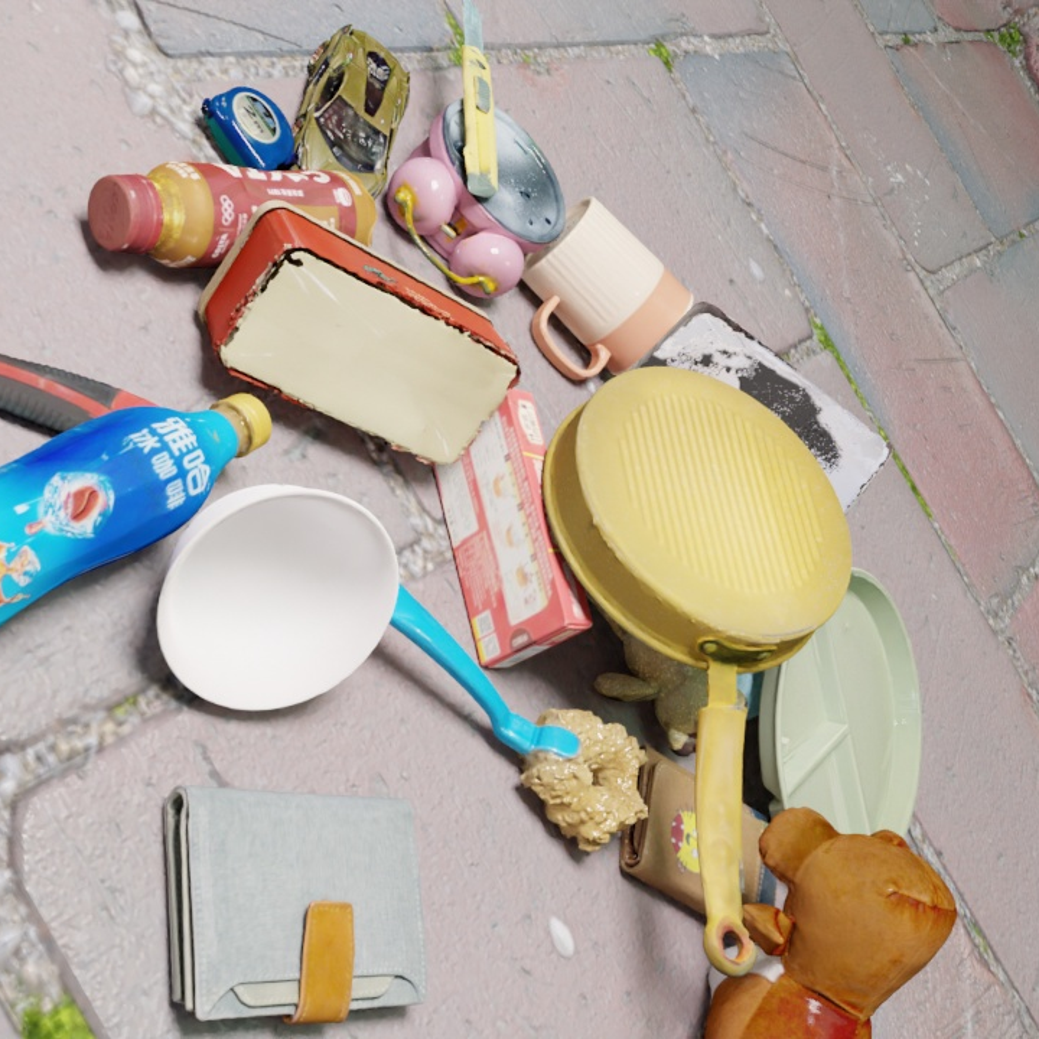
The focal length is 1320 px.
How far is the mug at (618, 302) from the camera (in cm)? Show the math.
Edges: (543, 252), (648, 355)
True span ≈ 10.8 cm
Span in pixels = √((648 − 543)² + (355 − 252)²) = 147 px
Distance from the camera = focal length × true span / span in pixels = 1320 × 10.8 / 147 = 97.0 cm
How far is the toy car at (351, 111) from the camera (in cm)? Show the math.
Edges: (351, 26), (312, 170)
True span ≈ 9.9 cm
Span in pixels = √((351 − 312)² + (170 − 26)²) = 149 px
Distance from the camera = focal length × true span / span in pixels = 1320 × 9.9 / 149 = 87.7 cm
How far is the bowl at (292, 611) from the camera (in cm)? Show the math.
Edges: (157, 602), (397, 600)
True span ≈ 11.7 cm
Span in pixels = √((397 − 157)² + (602 − 600)²) = 240 px
Distance from the camera = focal length × true span / span in pixels = 1320 × 11.7 / 240 = 64.3 cm
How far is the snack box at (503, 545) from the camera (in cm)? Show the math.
Edges: (508, 391), (571, 638)
True span ≈ 15.2 cm
Span in pixels = √((571 − 508)² + (638 − 391)²) = 255 px
Distance from the camera = focal length × true span / span in pixels = 1320 × 15.2 / 255 = 78.7 cm
